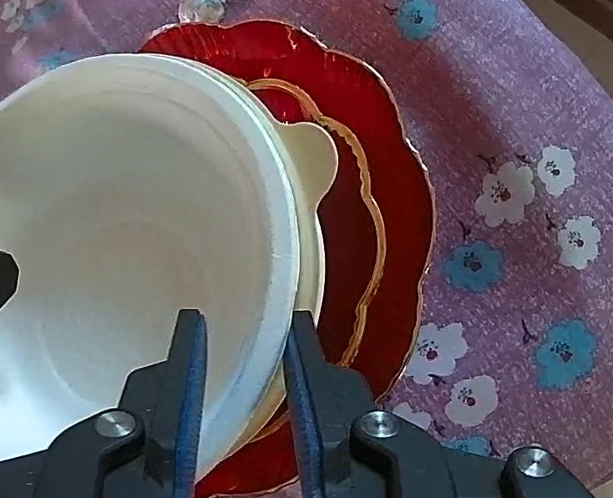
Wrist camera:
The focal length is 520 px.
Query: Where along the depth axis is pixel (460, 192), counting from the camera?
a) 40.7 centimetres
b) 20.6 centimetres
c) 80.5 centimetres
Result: b
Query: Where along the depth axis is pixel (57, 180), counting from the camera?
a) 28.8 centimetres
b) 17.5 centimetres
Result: b
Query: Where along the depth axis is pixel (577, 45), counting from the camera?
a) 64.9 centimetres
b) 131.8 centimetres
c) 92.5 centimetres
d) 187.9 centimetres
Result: c
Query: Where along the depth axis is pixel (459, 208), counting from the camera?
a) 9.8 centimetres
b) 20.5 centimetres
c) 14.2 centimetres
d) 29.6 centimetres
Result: b
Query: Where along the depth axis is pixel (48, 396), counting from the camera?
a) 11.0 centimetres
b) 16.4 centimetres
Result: b
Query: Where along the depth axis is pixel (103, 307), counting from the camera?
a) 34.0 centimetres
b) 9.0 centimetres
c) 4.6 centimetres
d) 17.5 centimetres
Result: d
